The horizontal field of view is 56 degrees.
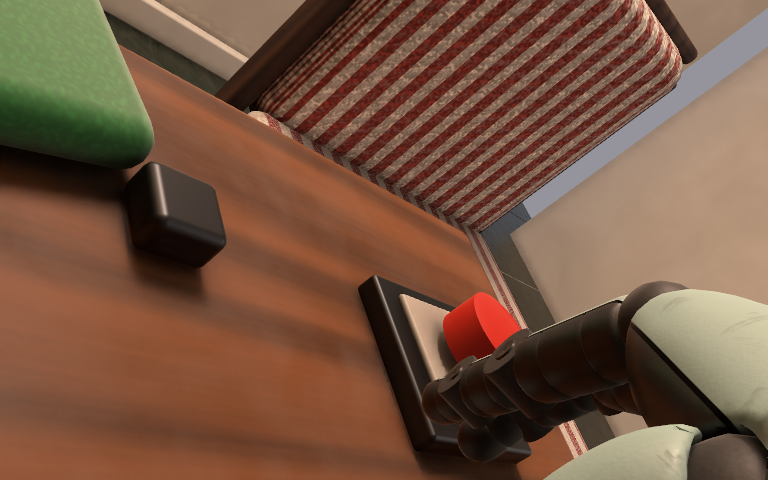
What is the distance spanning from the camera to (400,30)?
1155 mm

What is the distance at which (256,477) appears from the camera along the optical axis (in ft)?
0.867

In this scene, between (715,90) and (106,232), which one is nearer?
(106,232)

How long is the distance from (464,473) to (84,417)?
212mm

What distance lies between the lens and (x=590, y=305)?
3.360 m

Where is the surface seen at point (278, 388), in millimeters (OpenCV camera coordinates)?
(-44, 62, 304)

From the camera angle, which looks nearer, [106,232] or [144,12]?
[106,232]

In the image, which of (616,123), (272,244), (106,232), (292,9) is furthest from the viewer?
(292,9)

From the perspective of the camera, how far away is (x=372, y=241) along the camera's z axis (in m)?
0.460

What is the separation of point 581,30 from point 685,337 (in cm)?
128.3

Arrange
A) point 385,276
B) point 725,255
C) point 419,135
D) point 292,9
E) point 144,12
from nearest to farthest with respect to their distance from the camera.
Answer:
point 385,276 < point 419,135 < point 144,12 < point 292,9 < point 725,255

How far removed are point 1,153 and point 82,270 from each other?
0.053m

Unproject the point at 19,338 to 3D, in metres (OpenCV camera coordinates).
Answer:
(-0.112, 0.030, 0.224)

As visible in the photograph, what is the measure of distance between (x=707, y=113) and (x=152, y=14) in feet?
7.995

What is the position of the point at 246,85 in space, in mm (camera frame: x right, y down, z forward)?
(-227, -255, 1200)

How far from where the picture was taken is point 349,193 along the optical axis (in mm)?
478

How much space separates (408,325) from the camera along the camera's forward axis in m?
0.393

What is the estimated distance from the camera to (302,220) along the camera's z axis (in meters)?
0.407

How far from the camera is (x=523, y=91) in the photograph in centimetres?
135.6

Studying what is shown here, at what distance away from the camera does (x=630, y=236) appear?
3.335 m

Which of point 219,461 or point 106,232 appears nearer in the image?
point 219,461

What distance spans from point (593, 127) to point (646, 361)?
1489 millimetres
